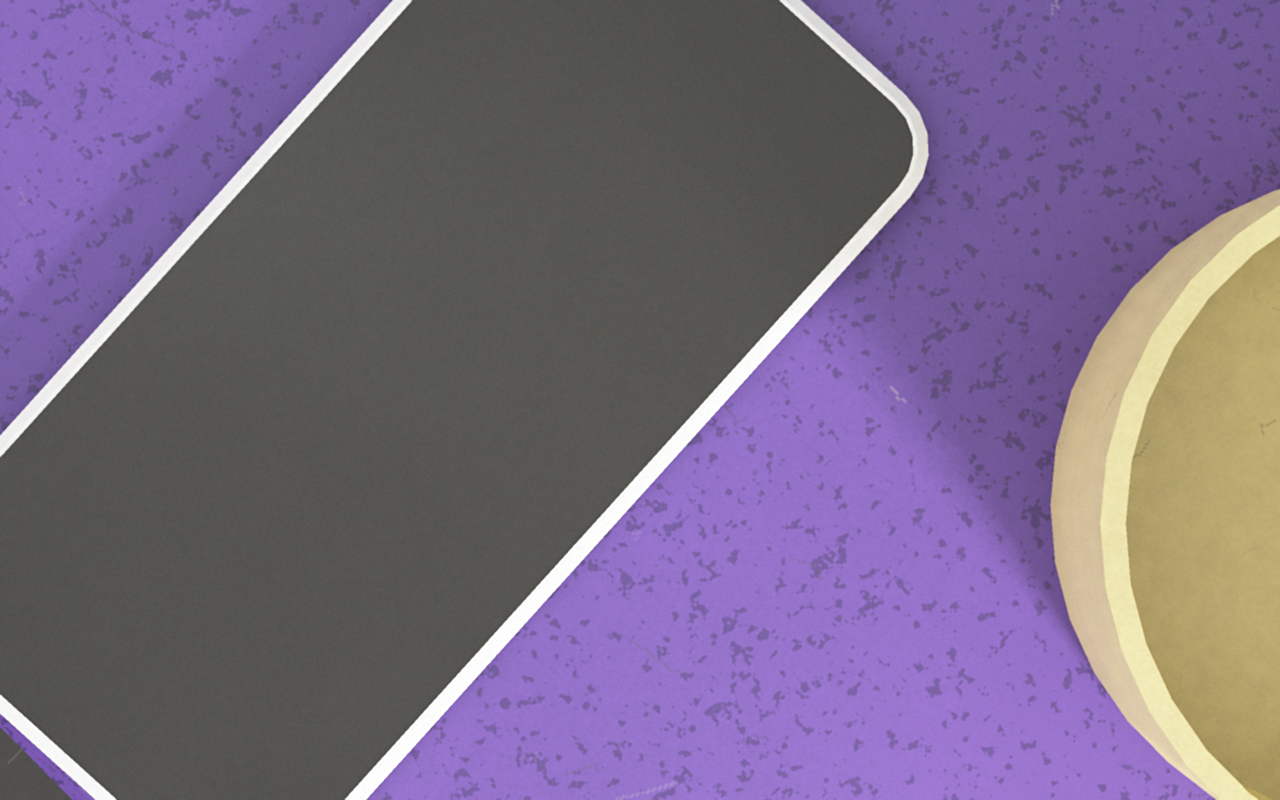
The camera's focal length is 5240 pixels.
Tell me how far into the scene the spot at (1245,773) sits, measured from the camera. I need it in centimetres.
70.2 centimeters
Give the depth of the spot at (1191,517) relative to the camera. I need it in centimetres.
70.2 centimeters
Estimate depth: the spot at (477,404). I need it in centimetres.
69.8 centimeters
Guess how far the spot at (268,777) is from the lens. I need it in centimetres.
69.9 centimeters
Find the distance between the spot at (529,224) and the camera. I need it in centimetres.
69.8 centimeters
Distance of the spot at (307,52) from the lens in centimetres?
70.6 centimeters
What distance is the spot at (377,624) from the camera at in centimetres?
69.8 centimeters
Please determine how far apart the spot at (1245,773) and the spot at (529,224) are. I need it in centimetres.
12.1 centimeters
